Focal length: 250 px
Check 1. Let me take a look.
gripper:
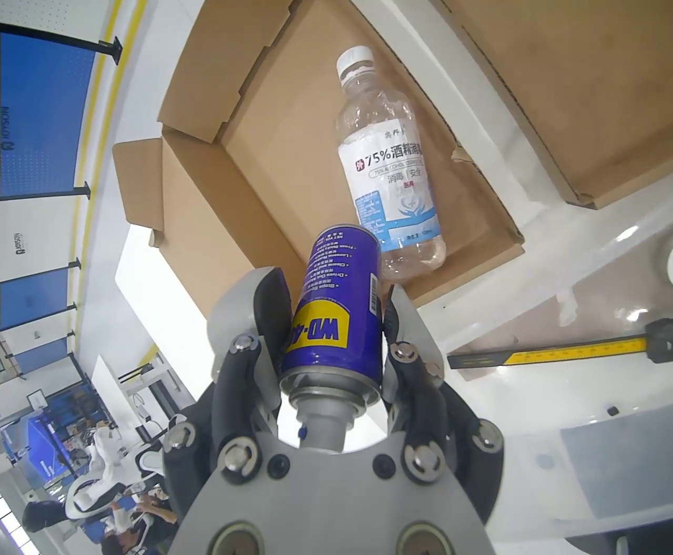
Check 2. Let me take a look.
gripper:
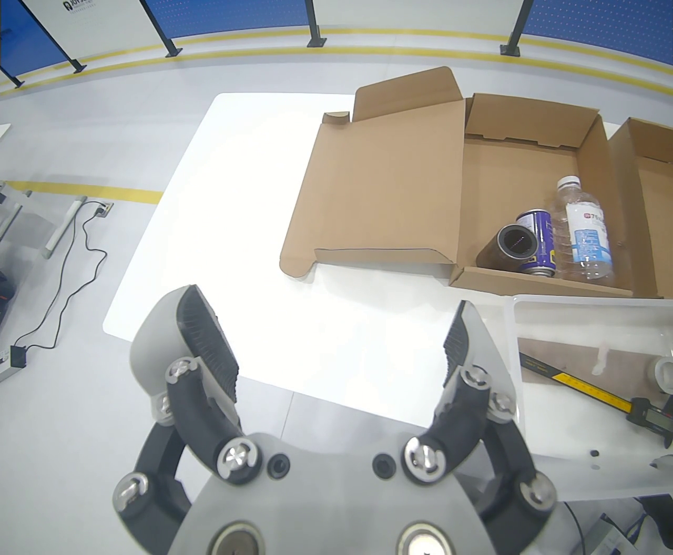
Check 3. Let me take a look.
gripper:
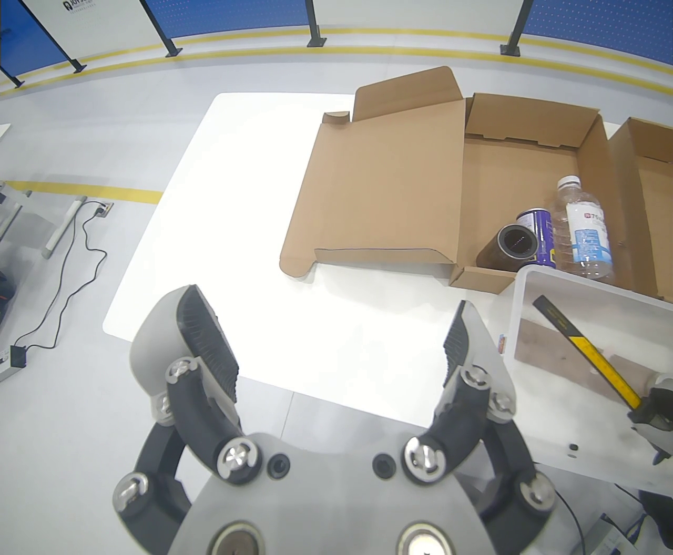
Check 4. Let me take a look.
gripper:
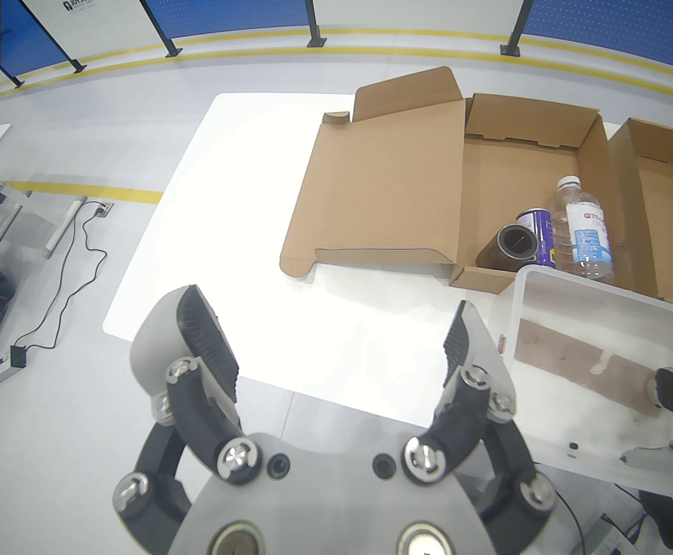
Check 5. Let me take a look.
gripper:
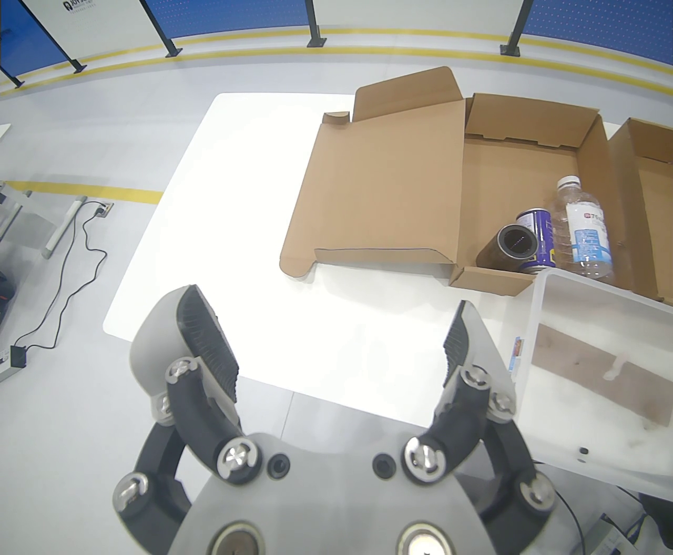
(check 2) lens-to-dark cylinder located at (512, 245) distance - 0.327 m
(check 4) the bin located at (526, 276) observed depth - 0.283 m
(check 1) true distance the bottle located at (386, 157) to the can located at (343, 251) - 0.092 m
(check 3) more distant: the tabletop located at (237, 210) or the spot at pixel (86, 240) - the spot at pixel (86, 240)
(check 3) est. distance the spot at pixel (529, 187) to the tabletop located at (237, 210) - 0.516 m
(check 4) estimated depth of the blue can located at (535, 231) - 0.338 m
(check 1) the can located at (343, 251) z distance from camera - 0.135 m
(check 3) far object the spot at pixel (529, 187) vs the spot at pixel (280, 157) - the spot at pixel (280, 157)
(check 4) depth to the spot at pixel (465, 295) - 0.368 m
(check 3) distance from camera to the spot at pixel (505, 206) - 0.399 m
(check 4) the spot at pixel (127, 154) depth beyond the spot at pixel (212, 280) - 1.342 m
